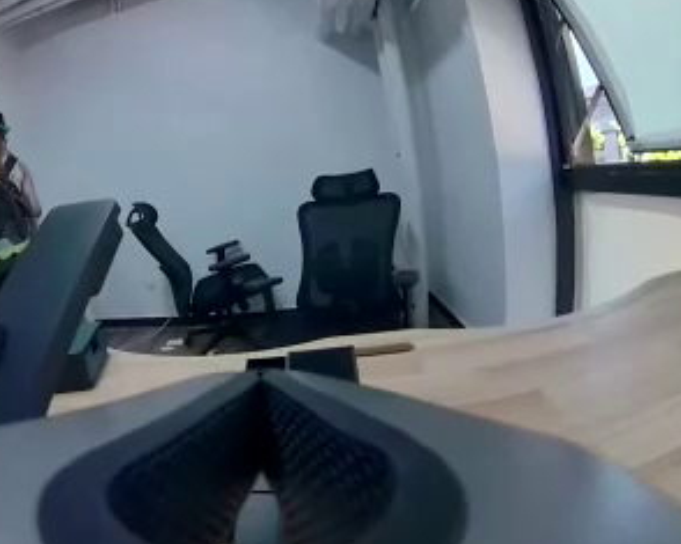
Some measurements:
Pixel (107, 126) appears at a camera distance of 2.0 metres.
Comparing how far pixel (399, 156) and pixel (390, 186) are from the camera, the nearer is pixel (399, 156).
Out of pixel (24, 126) and pixel (520, 332), closest to the camera is pixel (520, 332).
As the crow flies, pixel (24, 126) to pixel (520, 332) is 3.3 metres.
Seen from the camera, pixel (230, 149) lies at a depth of 2.1 metres.
From where the picture was taken, pixel (160, 86) is about 2.0 metres away.
The distance of pixel (230, 149) from pixel (390, 186) is about 1.1 metres.
